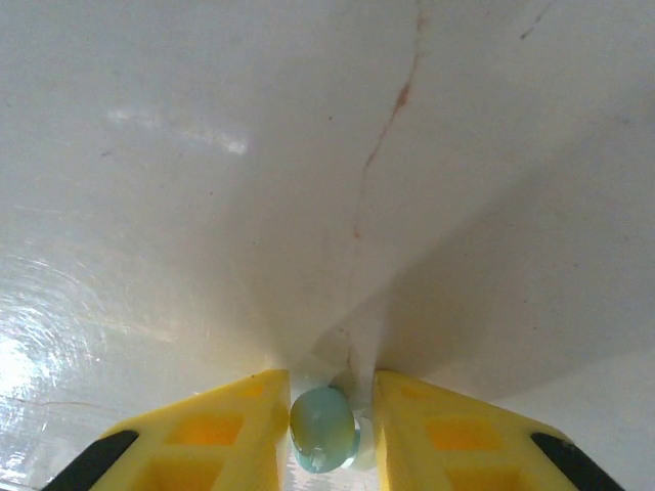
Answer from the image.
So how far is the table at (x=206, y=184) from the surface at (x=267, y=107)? That's roughly 1.7 centimetres.
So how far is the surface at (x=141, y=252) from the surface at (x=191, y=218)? That's roughly 1.5 centimetres.
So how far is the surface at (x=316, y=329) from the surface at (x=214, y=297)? That's roughly 2.2 centimetres.
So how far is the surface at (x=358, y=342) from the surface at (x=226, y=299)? That's roughly 2.8 centimetres.
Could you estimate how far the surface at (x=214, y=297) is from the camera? It's roughly 8.0 centimetres from the lens.
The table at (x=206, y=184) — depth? About 6.4 centimetres.
